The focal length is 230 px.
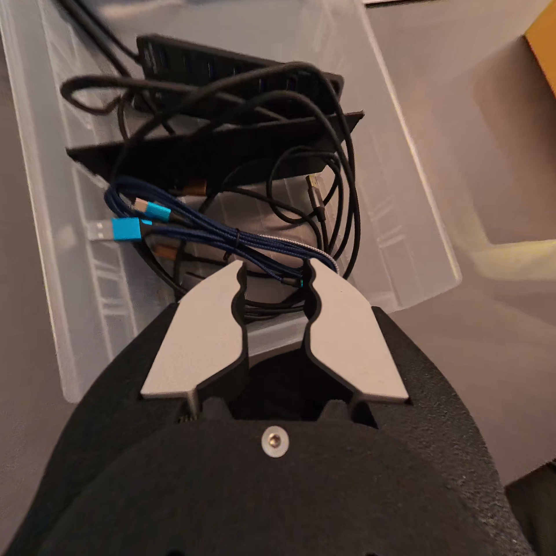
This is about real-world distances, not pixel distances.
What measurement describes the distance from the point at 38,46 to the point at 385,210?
0.24m

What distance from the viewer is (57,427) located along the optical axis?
186mm

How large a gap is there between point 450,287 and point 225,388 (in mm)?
145

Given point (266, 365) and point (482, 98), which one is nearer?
point (266, 365)

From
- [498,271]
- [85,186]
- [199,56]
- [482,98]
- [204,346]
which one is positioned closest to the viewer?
[204,346]

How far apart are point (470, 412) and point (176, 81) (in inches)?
16.46

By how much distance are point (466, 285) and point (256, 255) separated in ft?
0.77

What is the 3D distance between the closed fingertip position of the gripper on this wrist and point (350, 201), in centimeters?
8.9

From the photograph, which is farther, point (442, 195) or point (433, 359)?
point (442, 195)

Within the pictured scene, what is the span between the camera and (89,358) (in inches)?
4.52

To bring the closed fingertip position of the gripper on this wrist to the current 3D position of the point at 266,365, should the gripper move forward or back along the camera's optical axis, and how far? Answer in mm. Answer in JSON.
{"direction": "forward", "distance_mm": 62}

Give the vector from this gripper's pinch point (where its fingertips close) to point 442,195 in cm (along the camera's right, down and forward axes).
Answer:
(18.8, -8.5, 12.3)

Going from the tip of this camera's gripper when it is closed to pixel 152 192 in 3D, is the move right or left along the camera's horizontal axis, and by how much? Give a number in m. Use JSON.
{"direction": "left", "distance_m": 0.085}

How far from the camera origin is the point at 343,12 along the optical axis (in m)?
0.17

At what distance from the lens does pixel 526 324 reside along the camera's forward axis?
257 mm

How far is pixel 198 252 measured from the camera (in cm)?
21.8

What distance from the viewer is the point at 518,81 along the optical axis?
30.7 centimetres

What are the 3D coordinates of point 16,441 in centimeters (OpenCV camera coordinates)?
(-20.3, 12.7, 18.1)

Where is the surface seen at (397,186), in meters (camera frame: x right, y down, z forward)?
(0.083, -0.064, 0.162)

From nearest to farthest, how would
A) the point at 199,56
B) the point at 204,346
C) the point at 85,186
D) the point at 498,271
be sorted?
the point at 204,346, the point at 85,186, the point at 199,56, the point at 498,271

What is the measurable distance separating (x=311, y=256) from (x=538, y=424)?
0.30 meters

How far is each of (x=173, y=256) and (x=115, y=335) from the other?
3.48 inches

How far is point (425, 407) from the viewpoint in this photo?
0.197 feet

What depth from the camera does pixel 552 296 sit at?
0.874ft

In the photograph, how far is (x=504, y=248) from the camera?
0.878 feet

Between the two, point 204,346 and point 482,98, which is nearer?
point 204,346

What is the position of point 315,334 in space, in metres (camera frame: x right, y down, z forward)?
(0.013, 0.019, 0.080)
